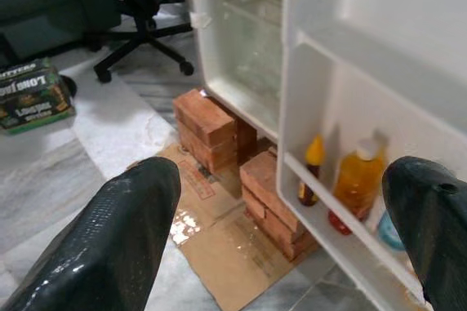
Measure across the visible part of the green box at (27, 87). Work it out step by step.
Actual size ~ 24.1 cm
Edge pixels: (20, 65), (40, 126)
Size in the image = sqrt((40 - 20)**2 + (126 - 65)**2) = 64 px
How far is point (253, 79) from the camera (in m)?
0.928
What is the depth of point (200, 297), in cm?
80.1
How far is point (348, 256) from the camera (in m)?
0.542
